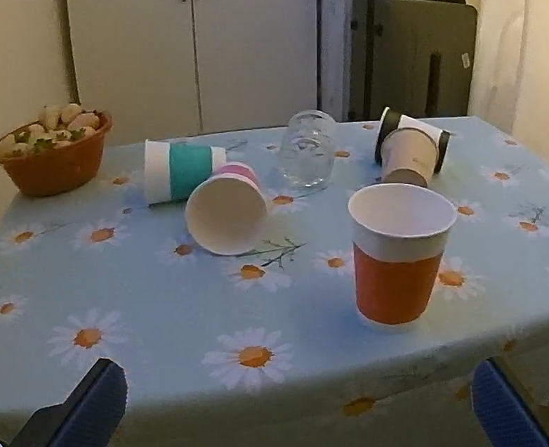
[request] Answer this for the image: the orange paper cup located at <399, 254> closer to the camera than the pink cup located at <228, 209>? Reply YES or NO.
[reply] YES
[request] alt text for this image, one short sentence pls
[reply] Several cups, most lying on their sides, and a bowl on a table with a floral cloth.
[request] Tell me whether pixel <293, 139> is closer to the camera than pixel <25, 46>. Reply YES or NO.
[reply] YES
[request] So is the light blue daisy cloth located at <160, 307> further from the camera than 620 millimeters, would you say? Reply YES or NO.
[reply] NO
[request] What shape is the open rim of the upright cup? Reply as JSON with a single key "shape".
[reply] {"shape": "circle"}
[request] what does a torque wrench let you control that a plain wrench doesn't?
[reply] how tight the fastener gets
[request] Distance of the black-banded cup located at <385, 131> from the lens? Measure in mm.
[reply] 526 millimeters
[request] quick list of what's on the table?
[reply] paper cups, clear glass, brown bowl with pale contents, flowered tablecloth
